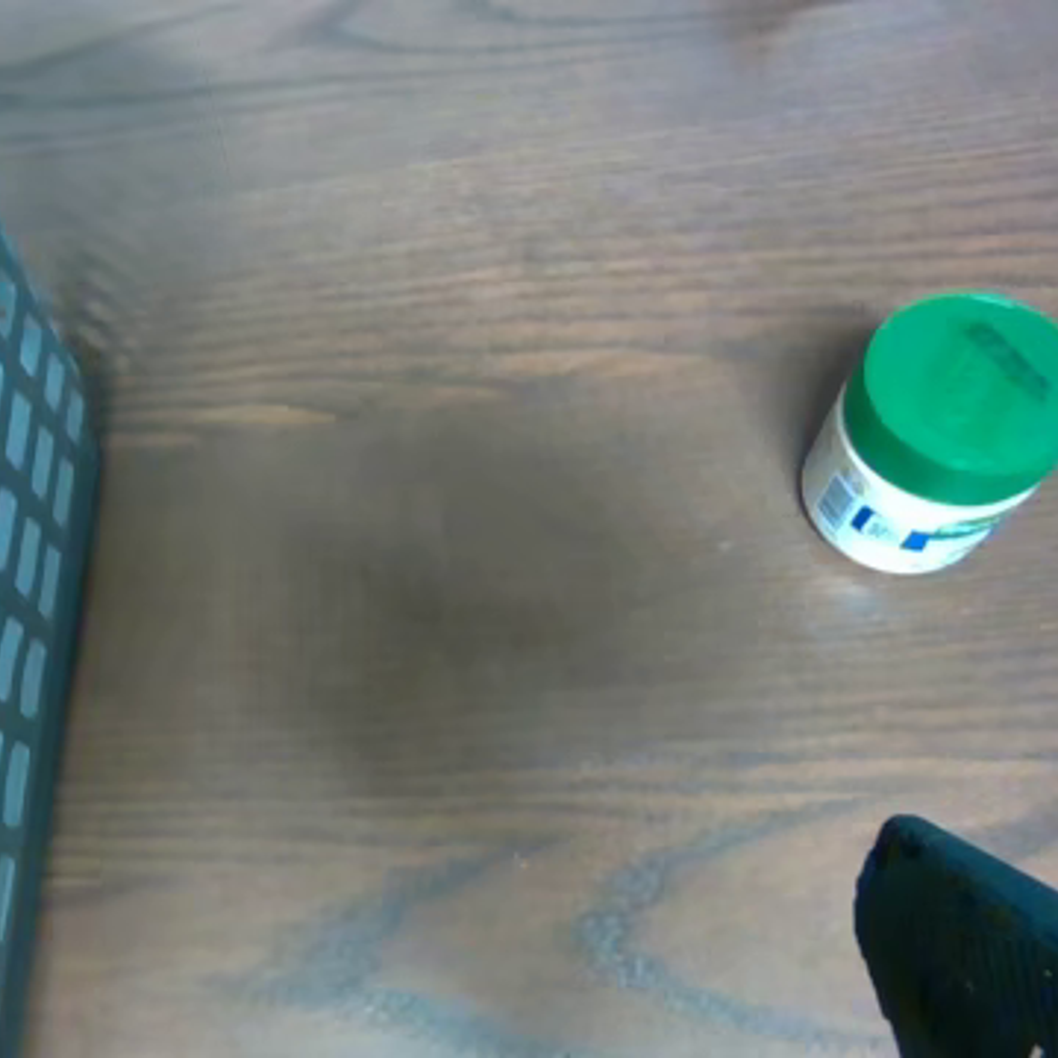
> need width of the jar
Roughly 62 millimeters
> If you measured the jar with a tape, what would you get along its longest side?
Roughly 100 millimeters
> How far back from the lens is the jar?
Roughly 287 millimeters
